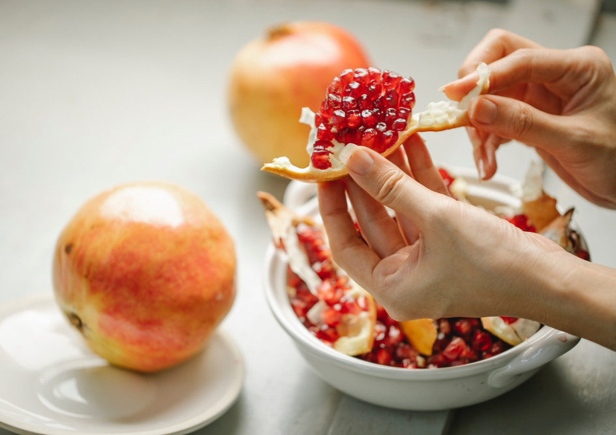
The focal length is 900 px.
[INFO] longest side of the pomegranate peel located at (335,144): 111 mm
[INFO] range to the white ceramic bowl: 415 mm
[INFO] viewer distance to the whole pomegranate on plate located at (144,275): 448 mm
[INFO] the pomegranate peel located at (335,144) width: 43 mm
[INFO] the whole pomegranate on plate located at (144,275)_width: 93 mm
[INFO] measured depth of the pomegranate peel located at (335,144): 406 mm
